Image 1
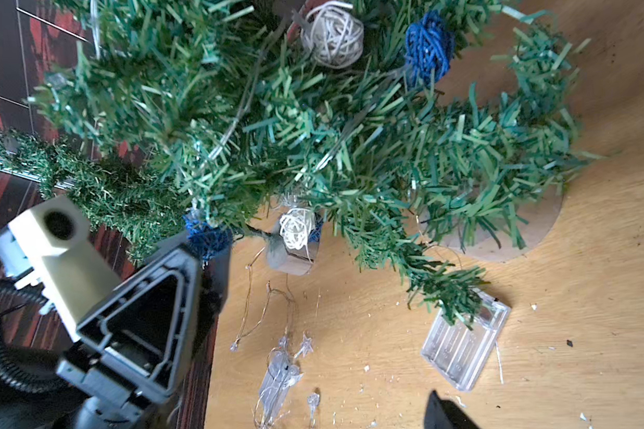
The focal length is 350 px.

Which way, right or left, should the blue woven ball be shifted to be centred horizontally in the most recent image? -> left
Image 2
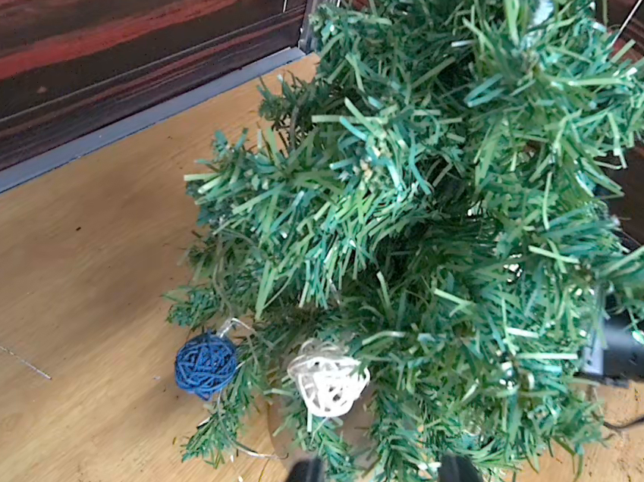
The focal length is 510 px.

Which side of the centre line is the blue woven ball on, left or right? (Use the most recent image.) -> left
